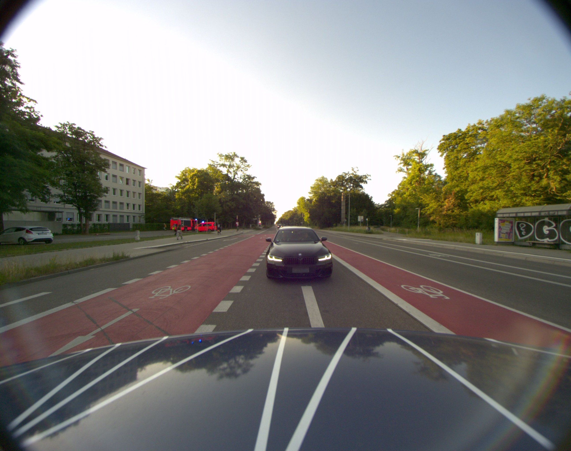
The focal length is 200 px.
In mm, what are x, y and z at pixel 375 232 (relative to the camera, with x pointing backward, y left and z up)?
(-36622, -16172, -829)

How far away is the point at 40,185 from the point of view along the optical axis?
640 inches

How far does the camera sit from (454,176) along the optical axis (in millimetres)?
38326

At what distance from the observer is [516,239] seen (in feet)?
52.6

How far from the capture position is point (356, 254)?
37.3 feet

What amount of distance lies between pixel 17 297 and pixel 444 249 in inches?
817

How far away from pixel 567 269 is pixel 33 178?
100 feet

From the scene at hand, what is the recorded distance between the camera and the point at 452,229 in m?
28.7

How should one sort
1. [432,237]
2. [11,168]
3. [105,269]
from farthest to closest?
[432,237]
[11,168]
[105,269]

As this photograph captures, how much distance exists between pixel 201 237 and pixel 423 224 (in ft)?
123

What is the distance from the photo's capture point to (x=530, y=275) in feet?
23.1

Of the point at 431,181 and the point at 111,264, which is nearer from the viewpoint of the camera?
the point at 111,264

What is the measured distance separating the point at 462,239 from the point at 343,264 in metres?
17.9

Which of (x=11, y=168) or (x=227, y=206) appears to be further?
(x=227, y=206)

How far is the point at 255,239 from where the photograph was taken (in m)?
21.4

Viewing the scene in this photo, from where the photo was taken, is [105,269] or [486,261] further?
[486,261]

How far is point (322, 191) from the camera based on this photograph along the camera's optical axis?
72916mm

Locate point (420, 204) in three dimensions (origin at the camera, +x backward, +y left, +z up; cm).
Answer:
(-3541, -2359, 418)

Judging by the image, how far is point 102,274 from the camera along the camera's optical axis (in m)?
7.41

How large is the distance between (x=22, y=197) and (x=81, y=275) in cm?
1450

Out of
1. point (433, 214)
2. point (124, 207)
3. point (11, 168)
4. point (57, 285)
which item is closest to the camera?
point (57, 285)

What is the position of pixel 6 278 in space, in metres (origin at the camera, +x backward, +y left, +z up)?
(-5.60, 7.83, -1.42)

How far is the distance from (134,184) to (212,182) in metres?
20.1
